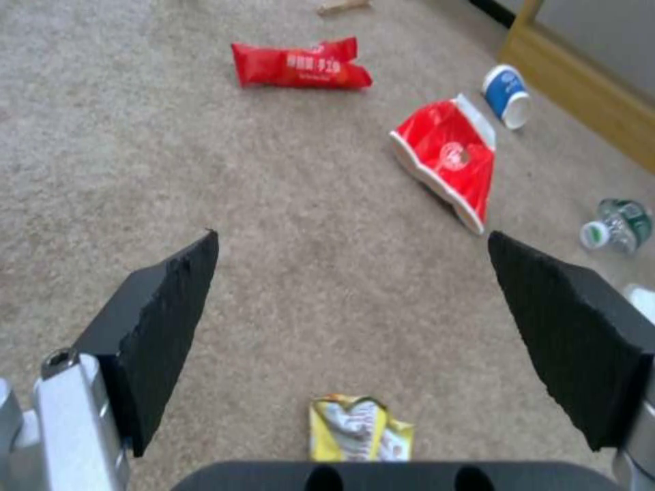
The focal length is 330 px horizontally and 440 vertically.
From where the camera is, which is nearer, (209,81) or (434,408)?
(434,408)

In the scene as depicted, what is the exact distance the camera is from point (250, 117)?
44.7cm

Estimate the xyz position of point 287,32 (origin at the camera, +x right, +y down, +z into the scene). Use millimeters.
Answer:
(-78, -313, 640)

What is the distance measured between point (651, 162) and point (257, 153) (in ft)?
3.82

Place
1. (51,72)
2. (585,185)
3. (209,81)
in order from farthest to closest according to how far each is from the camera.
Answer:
1. (585,185)
2. (209,81)
3. (51,72)

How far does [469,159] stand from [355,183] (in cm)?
18.1

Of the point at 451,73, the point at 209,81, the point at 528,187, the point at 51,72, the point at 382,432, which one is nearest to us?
the point at 382,432

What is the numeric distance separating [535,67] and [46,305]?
49.59 inches

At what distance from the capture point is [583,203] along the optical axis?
25.71 inches

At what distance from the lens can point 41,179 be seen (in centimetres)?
29.5

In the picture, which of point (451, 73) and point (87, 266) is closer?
point (87, 266)

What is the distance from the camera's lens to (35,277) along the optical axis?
0.25 metres

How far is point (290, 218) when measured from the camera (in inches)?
14.37

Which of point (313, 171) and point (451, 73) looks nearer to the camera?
point (313, 171)

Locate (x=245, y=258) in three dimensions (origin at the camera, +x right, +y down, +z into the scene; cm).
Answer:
(-7.9, 0.9, 31.7)

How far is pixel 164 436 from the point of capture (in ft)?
0.72

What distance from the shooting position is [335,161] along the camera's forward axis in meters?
0.45

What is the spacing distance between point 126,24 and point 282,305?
1.362 ft

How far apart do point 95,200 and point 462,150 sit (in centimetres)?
46.4

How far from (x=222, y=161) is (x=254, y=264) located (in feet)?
0.39

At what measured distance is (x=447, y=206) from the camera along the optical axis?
1.587ft

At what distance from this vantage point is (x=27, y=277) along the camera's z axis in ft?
0.81

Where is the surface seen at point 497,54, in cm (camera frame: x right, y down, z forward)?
(59.5, -50.4, 114.3)
